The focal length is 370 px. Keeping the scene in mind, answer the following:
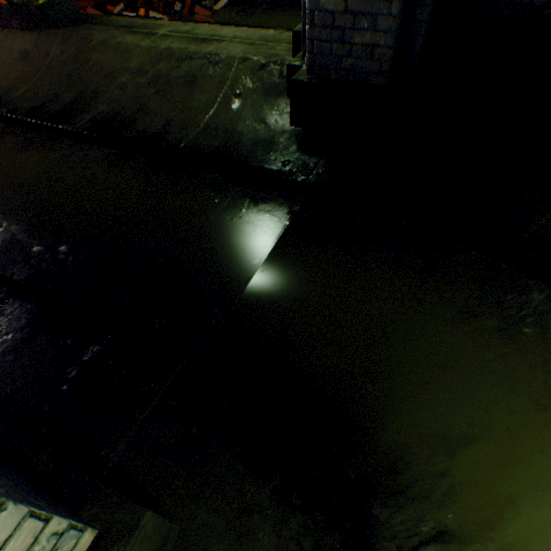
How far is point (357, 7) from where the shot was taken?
8.66ft

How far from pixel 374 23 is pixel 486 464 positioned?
2.81m

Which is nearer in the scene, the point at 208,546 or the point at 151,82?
the point at 208,546

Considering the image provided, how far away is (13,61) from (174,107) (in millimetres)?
2646

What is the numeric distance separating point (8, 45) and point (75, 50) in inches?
45.3

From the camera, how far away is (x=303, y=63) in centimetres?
328

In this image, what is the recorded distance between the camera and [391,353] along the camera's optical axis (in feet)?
6.67

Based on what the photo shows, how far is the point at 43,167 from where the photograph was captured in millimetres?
3471

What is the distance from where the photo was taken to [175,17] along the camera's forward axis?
647cm

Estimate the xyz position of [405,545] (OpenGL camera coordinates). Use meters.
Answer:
(0.52, -1.09, -1.46)

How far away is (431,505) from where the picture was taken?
155cm

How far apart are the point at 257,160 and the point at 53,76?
3081mm

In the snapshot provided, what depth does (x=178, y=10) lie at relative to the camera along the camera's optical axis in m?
6.59

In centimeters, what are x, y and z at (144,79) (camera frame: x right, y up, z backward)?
(-142, 210, -401)

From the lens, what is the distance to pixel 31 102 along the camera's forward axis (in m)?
4.11

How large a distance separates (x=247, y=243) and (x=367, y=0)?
183 cm

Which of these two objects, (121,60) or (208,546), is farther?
(121,60)

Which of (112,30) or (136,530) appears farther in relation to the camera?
(112,30)

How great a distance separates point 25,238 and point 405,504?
305 centimetres

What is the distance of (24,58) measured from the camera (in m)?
4.61

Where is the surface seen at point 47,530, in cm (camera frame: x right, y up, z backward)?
(-54, -61, -84)

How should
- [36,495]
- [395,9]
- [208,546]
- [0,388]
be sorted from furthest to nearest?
1. [395,9]
2. [0,388]
3. [208,546]
4. [36,495]

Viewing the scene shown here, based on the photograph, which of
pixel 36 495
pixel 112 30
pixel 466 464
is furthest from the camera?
pixel 112 30
